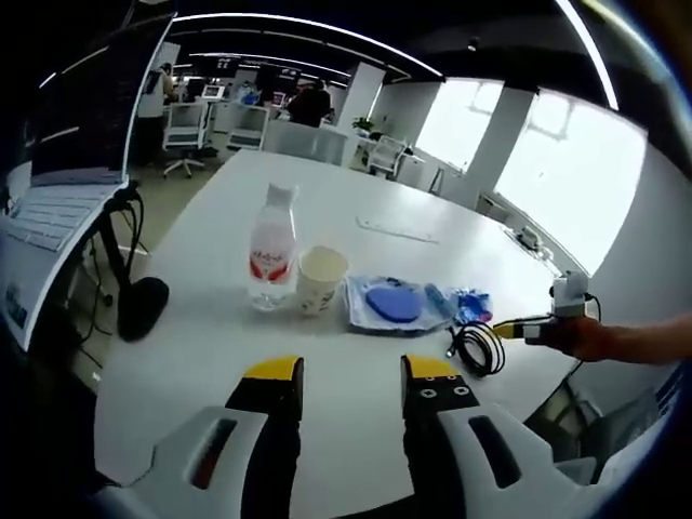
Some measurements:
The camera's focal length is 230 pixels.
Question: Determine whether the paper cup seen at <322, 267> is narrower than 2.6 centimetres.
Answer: No.

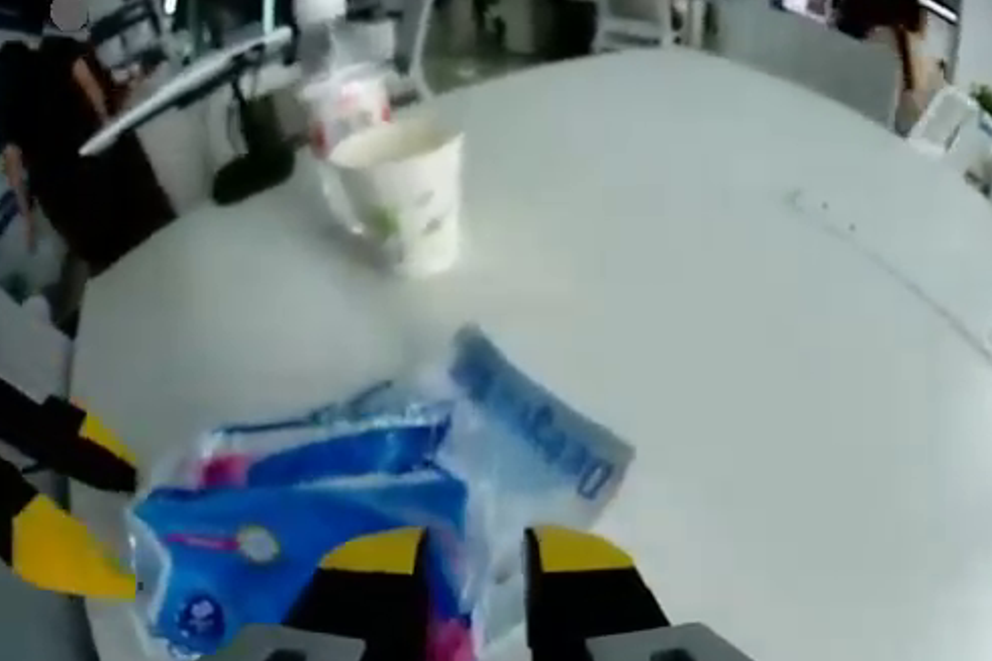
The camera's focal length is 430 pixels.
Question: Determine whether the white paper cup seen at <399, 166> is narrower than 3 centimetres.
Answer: No.

